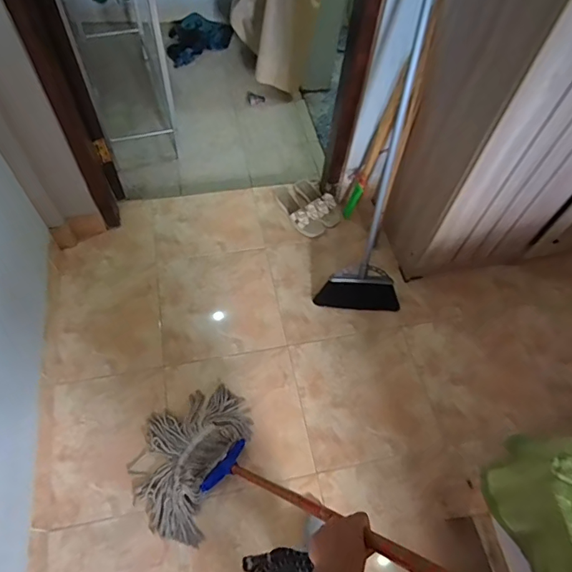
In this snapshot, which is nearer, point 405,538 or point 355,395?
point 405,538

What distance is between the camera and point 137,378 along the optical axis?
54.33 inches

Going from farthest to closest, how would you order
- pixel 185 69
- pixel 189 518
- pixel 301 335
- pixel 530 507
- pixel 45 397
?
pixel 185 69
pixel 301 335
pixel 45 397
pixel 189 518
pixel 530 507

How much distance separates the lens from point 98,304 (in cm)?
155.8

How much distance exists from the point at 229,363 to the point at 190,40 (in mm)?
1940

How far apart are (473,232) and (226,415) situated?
3.199 feet

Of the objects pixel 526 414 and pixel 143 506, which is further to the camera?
pixel 526 414

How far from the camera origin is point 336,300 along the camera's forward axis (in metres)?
1.55

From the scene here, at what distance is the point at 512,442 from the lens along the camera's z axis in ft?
2.90

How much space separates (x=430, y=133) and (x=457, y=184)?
6.90 inches

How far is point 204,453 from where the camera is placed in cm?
124.7

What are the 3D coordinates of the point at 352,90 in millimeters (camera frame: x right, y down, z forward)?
(217, -641, 1460)

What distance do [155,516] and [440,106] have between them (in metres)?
1.38

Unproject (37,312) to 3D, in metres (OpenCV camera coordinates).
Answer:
(-0.722, 0.076, 1.290)

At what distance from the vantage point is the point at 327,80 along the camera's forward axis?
233.1 cm

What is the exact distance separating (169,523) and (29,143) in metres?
1.12

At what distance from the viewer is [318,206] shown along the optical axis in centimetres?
171.9

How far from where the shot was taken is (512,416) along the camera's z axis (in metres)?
1.42

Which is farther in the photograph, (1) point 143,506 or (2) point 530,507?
(1) point 143,506

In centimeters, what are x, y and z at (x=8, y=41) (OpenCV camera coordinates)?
(-65.7, -57.9, 105.3)

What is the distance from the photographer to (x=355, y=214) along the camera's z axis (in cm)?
178.0

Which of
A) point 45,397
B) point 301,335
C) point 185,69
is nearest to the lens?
point 45,397

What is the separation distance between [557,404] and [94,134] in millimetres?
1771
